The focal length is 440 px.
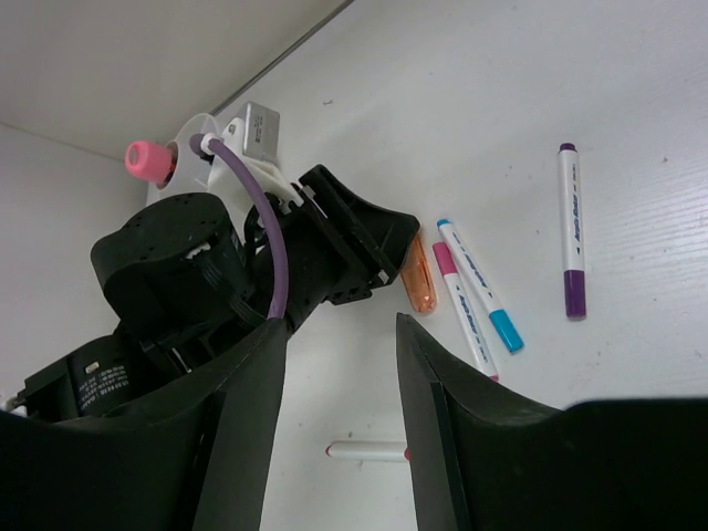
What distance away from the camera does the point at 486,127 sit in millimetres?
366

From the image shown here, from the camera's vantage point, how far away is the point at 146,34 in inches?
23.60

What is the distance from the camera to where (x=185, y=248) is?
0.675ft

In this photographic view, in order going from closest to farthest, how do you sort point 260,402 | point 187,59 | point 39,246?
1. point 260,402
2. point 187,59
3. point 39,246

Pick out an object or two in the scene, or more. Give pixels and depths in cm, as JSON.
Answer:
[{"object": "pink-capped marker", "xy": [461, 306], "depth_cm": 34.3}, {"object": "blue-capped marker", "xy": [478, 284], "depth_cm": 33.7}]

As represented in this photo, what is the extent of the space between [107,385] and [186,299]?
68 mm

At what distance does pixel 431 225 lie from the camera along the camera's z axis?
0.39 metres

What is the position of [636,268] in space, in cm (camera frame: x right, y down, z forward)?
(17.7, 0.0, 27.2)

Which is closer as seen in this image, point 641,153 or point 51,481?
point 51,481

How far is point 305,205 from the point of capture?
29.1cm

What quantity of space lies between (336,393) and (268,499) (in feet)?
0.49

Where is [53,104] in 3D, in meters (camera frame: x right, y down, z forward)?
(-0.506, -0.274, 0.722)

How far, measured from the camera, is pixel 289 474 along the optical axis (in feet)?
1.47

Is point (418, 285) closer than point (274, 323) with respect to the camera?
No

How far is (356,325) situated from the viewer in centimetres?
42.2

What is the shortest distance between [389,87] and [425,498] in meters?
0.43

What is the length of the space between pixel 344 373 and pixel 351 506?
0.12 m

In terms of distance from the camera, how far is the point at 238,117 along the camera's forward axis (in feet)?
0.93
